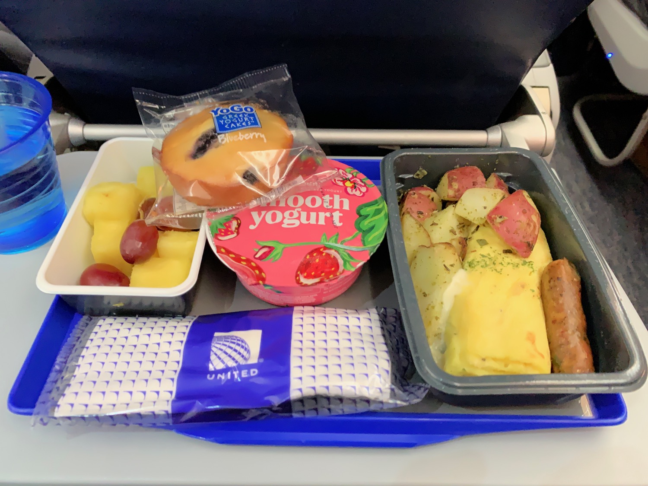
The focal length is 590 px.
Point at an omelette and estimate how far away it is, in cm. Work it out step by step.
Pixel: (497, 309)
Opposite edges: (492, 373), (500, 237)
Span in the image = sqrt((500 - 492)^2 + (373 - 237)^2) = 136 px
Physical span: about 7.1 cm
Depth = focal length * physical span / span in the image = 590 * 7.1 / 136 = 30.8 cm
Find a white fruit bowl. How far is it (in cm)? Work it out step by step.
Pixel: (80, 253)
Opposite edges: (103, 144), (115, 314)
Span in the image = sqrt((115 - 103)^2 + (314 - 144)^2) = 170 px
Physical span: about 9.6 cm
Depth = focal length * physical span / span in the image = 590 * 9.6 / 170 = 33.3 cm
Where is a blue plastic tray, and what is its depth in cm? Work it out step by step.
Pixel: (316, 427)
Opposite edges: (20, 373), (619, 422)
Span in the image = sqrt((619 - 20)^2 + (422 - 373)^2) = 601 px
Physical span: about 30.9 cm
Depth = focal length * physical span / span in the image = 590 * 30.9 / 601 = 30.3 cm
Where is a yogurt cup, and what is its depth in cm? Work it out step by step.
Pixel: (304, 240)
Opposite edges: (227, 266), (385, 212)
Span in the image = sqrt((385 - 227)^2 + (266 - 212)^2) = 167 px
Physical span: about 9.7 cm
Depth = focal length * physical span / span in the image = 590 * 9.7 / 167 = 34.3 cm
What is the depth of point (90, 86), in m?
0.392
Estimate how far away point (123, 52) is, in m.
0.360
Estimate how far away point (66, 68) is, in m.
0.374
